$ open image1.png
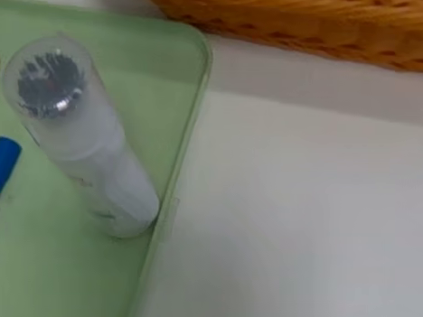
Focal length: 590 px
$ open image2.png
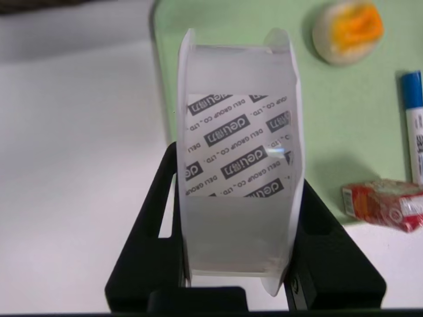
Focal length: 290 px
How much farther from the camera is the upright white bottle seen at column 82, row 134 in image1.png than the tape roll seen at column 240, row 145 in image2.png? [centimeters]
17.2
